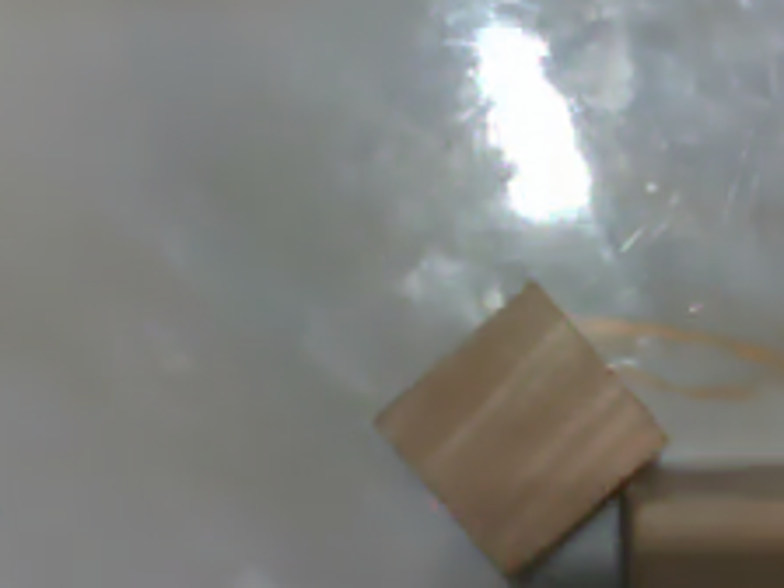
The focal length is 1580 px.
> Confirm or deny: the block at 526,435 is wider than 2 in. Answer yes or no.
no
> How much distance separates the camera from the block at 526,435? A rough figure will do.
approx. 22 cm
